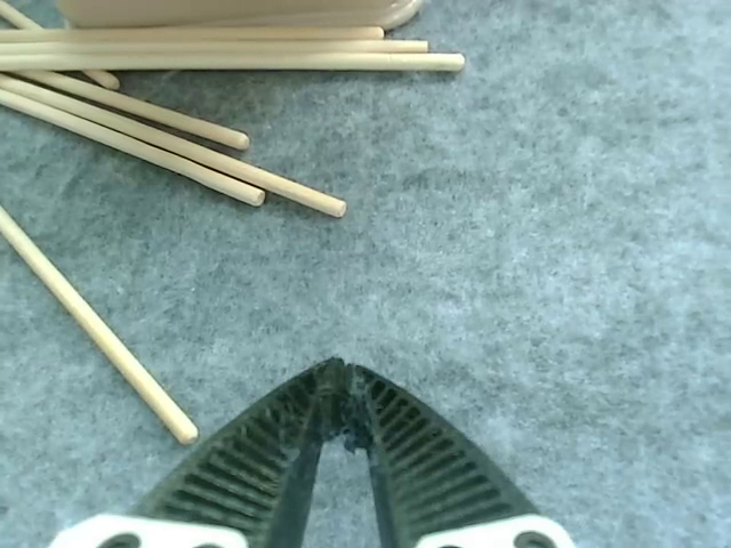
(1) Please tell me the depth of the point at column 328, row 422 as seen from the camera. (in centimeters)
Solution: 11.5 cm.
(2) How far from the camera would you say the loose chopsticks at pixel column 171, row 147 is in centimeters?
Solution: 18.0 cm.
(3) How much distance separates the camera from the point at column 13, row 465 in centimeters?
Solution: 15.4 cm.
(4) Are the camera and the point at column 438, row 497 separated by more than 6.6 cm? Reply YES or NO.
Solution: YES.
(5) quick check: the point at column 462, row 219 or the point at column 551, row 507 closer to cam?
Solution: The point at column 551, row 507.
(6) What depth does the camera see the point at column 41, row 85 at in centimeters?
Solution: 19.6 cm.
